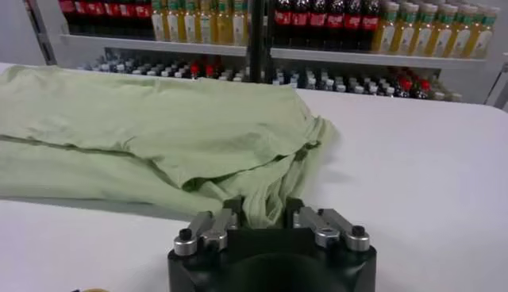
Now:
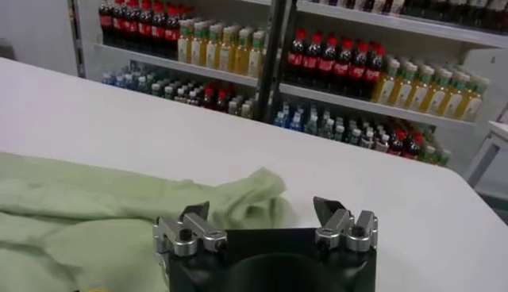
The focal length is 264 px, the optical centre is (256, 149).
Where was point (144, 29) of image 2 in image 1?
[111, 10]
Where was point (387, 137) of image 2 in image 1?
[392, 90]
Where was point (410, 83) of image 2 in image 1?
[412, 26]
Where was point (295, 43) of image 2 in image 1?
[281, 0]
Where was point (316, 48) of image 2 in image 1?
[304, 2]
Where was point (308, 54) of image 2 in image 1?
[297, 10]
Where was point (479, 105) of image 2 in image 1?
[489, 39]
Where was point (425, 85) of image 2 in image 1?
[428, 25]
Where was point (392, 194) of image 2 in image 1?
[439, 140]
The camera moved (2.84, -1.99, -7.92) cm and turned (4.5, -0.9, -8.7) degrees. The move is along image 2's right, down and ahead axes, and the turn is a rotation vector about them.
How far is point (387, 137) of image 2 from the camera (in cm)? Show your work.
Same point in image 1: (392, 90)
Lens distortion: small
Without the rotation = (392, 90) rotated by (-4.5, 0.9, 8.7) degrees = (402, 132)
Disparity in x = 402 - 387 = 15 px
Pixels from centre = 402 - 256 = 146 px
Depth = (focal length · move right - pixels from centre · move ahead) / disparity = (264 · 2.84 - 146 · (-7.92)) / 15 = (749.76 - (-1156.32)) / 15 = 1906.08 / 15 = 127.1 cm
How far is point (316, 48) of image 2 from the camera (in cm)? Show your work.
Same point in image 1: (304, 2)
Lens distortion: small
Without the rotation = (304, 2) rotated by (-4.5, 0.9, 8.7) degrees = (326, 36)
Disparity in y = 36 - 48 = -12 px
Pixels from centre = 36 - 149 = -113 px
Depth = (focal length · move down - pixels from centre · move ahead) / disparity = (264 · (-1.99) - (-113) · (-7.92)) / (-12) = (-525.36 - 894.96) / (-12) = -1420.32 / (-12) = 118.4 cm
